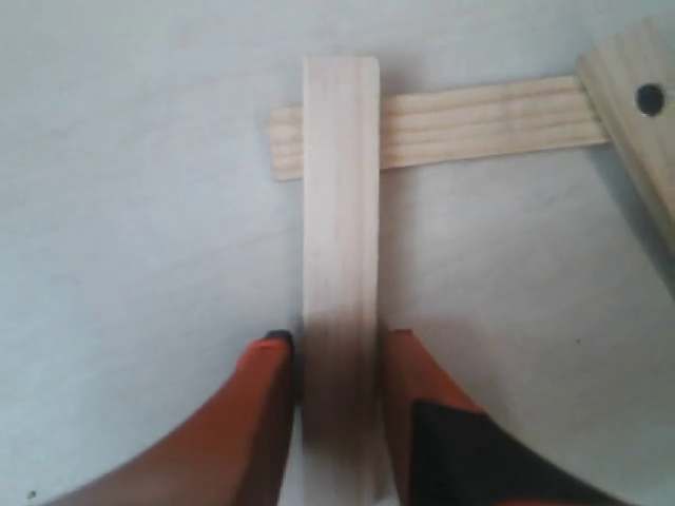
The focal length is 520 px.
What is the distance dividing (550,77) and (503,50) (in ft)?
0.047

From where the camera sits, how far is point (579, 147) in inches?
5.40

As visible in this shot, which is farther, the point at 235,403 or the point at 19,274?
the point at 19,274

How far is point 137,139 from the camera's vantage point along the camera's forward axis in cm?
12.9

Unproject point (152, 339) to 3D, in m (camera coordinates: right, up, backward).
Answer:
(-0.044, -0.027, -0.126)

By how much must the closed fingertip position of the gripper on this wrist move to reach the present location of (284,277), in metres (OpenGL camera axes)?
(-0.015, 0.020, -0.010)

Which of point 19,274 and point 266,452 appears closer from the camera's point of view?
point 266,452

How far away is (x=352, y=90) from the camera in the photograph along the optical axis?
12.0 centimetres

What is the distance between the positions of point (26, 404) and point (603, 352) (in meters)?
0.142

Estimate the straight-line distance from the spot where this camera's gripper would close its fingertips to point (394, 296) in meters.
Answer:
0.023

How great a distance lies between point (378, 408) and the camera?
11.7 centimetres

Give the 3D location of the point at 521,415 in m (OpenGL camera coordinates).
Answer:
(0.047, -0.047, -0.132)

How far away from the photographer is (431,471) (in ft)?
0.240

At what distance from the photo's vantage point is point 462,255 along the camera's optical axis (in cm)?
13.3

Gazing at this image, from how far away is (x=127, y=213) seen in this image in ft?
0.418

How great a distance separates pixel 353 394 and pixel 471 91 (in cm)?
7.8

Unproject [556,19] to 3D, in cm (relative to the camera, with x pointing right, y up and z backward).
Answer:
(5.9, 5.6, -14.1)

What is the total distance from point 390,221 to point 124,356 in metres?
0.072

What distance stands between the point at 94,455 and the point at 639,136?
0.497 feet

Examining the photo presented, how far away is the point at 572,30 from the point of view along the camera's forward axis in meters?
0.141

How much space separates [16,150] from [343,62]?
81mm

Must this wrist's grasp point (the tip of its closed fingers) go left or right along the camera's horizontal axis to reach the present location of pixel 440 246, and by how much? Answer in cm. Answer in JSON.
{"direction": "right", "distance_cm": 2.5}

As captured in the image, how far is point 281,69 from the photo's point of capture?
0.437 feet

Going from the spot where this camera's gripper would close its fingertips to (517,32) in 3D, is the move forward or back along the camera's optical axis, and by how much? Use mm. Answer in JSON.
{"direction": "forward", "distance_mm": 20}
